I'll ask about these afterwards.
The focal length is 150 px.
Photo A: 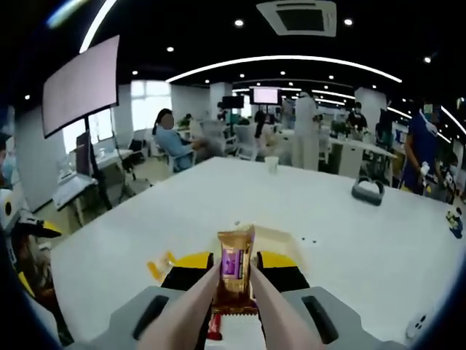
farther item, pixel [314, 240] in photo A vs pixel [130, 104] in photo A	pixel [130, 104] in photo A
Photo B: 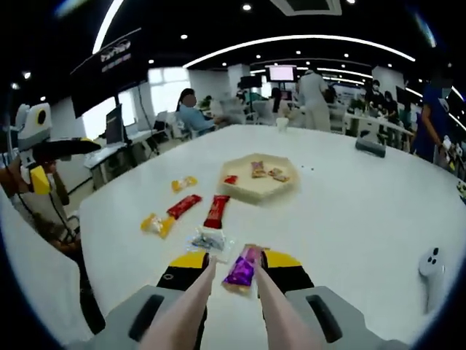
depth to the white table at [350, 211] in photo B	25.7 cm
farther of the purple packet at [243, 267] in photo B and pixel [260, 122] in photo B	pixel [260, 122] in photo B
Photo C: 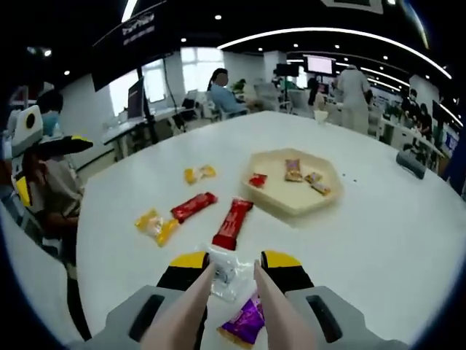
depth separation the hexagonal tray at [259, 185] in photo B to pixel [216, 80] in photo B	499.2 cm
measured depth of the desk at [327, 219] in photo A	43.7 cm
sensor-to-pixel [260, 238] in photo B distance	24.6 cm
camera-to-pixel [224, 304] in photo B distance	15.1 cm
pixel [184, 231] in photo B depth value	27.7 cm
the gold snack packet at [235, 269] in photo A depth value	9.0 cm
